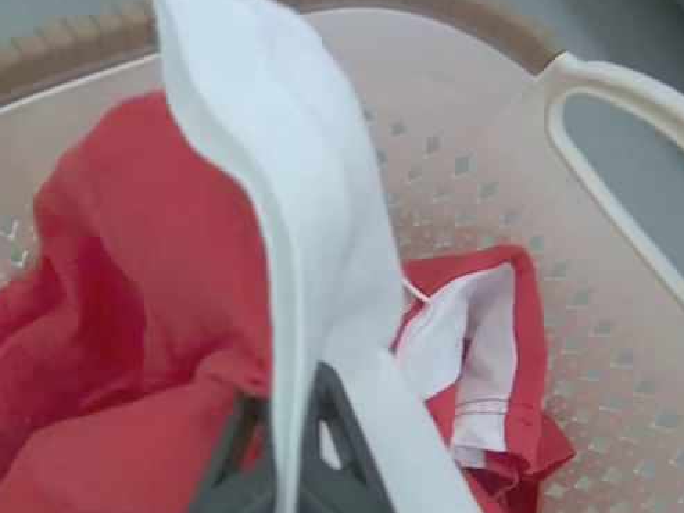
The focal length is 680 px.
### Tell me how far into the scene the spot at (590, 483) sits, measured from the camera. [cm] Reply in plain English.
Roughly 23.6 centimeters.

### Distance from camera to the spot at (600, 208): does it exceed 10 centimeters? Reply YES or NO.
YES

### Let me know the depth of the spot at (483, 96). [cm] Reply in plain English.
The depth is 20.1 centimeters.

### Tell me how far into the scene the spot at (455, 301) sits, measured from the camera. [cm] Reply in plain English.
About 20.6 centimeters.

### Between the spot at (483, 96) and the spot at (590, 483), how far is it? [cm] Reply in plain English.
Roughly 13.6 centimeters in a straight line.

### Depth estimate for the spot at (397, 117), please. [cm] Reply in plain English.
Roughly 21.4 centimeters from the viewpoint.

